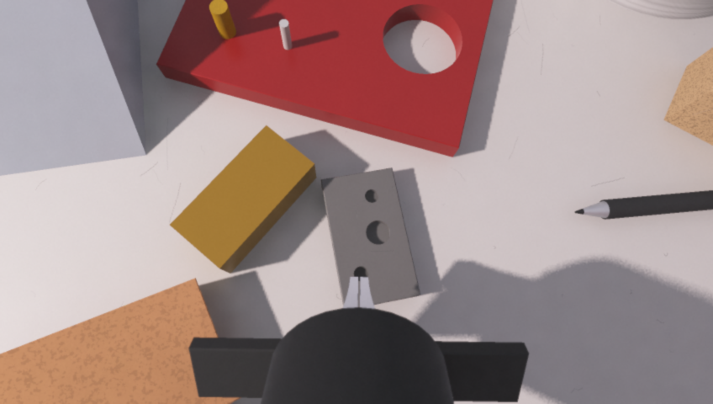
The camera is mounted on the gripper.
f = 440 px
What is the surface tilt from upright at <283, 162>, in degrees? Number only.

90

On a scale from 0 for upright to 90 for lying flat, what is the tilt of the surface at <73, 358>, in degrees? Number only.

74

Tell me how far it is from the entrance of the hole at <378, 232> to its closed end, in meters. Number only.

0.004

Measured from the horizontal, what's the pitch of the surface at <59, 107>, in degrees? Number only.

48

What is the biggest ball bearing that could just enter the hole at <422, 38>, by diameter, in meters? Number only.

0.046

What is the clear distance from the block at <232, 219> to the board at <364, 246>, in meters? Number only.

0.005

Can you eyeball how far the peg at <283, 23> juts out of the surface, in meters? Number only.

0.020

